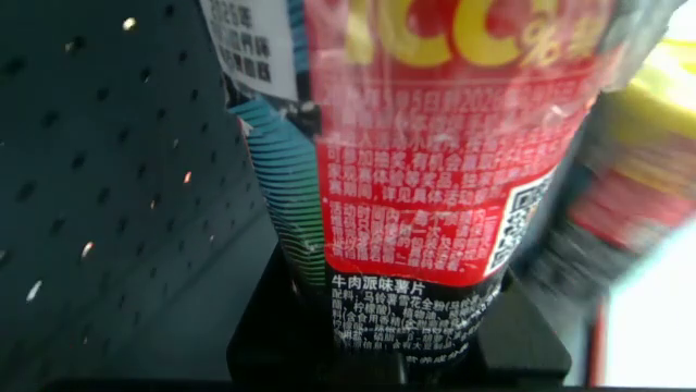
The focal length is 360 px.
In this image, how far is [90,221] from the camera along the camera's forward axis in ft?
0.509

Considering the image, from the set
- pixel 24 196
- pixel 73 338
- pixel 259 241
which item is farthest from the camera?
pixel 259 241

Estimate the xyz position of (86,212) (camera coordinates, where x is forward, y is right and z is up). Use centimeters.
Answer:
(15.1, -11.3, -0.5)

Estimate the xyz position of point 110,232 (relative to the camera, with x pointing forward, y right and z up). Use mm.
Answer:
(167, -113, -15)

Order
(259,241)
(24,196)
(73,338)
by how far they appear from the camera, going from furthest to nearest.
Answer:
(259,241), (73,338), (24,196)

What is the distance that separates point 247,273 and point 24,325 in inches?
5.62

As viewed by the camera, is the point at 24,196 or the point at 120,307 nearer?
the point at 24,196

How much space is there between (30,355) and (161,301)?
6.9 cm

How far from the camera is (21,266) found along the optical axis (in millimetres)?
135

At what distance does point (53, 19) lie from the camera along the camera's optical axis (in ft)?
0.379

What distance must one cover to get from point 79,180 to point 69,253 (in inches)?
1.32

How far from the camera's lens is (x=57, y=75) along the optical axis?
0.122 meters

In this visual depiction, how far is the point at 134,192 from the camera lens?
0.170 meters

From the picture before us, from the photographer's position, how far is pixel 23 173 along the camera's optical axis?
0.407 feet

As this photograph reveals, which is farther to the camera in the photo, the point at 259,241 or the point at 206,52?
the point at 259,241

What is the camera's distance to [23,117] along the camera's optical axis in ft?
0.385

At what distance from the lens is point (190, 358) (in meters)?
0.229

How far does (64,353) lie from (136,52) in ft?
0.472

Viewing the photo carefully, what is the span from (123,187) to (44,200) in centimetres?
3.3

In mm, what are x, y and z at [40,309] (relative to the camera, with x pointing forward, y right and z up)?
(149, -130, -46)

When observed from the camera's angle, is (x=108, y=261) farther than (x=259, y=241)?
No

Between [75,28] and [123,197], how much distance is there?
7.3cm

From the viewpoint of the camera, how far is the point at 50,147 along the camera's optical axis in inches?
5.07
